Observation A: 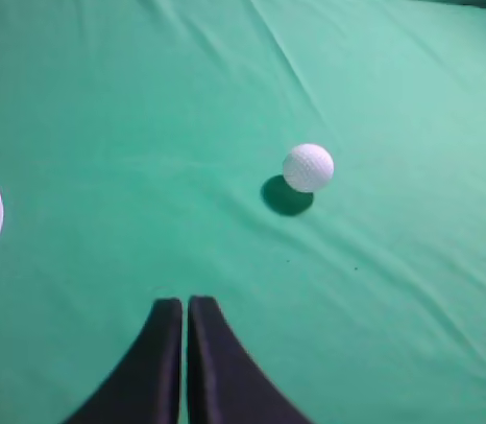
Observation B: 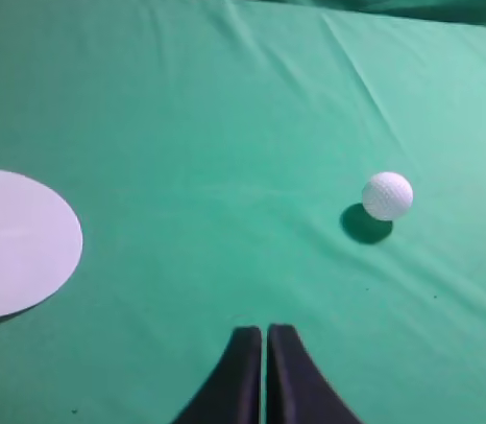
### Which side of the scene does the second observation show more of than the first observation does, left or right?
left

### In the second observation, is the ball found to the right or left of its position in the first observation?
right

